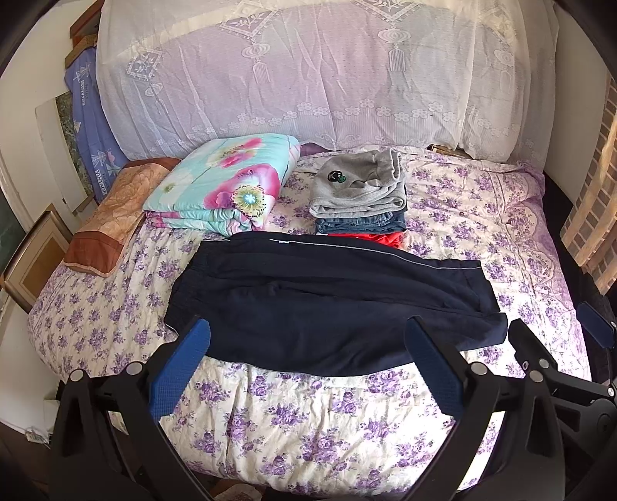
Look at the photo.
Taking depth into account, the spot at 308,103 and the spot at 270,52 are 22.8 centimeters apart.
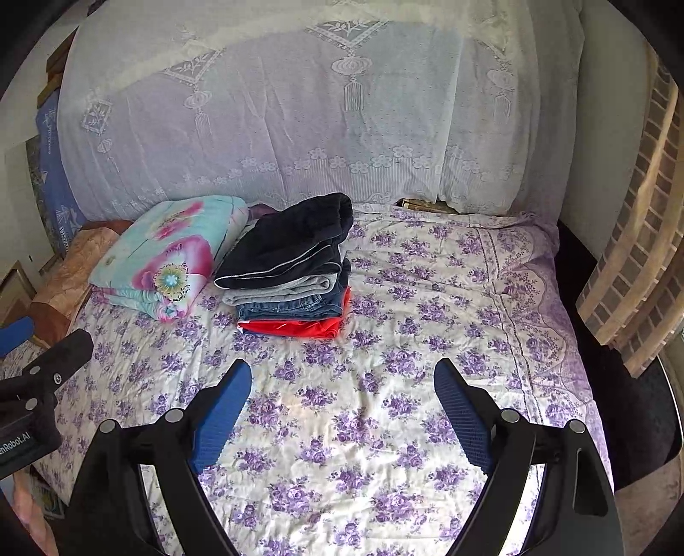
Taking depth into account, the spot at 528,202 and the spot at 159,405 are 108.8 centimeters apart.
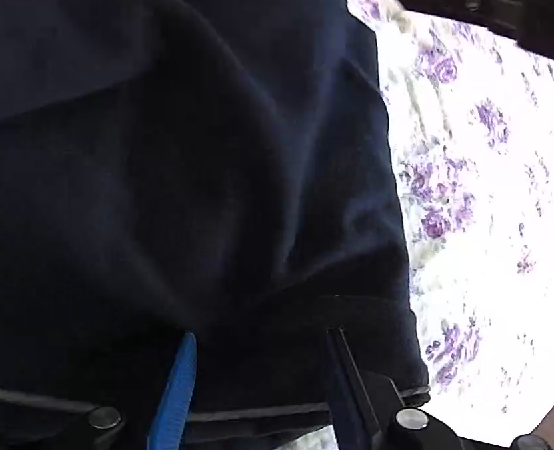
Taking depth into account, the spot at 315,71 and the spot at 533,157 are 29.4 centimeters apart.
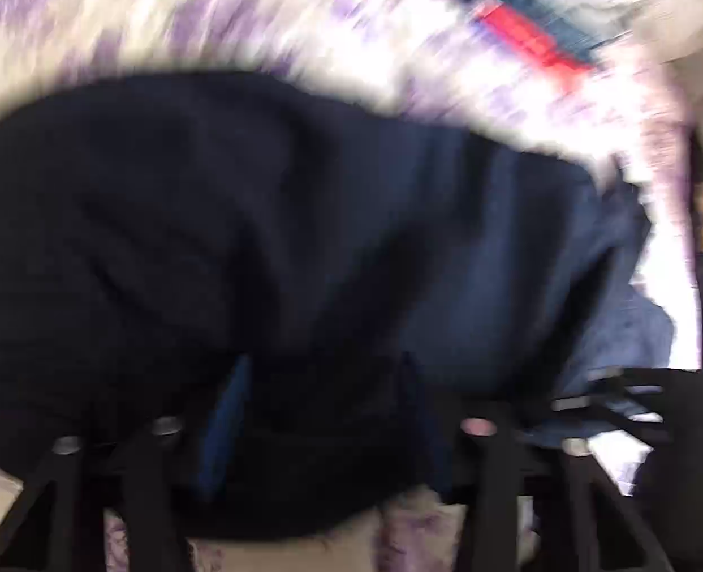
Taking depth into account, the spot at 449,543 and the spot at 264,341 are 17.1 centimeters apart.
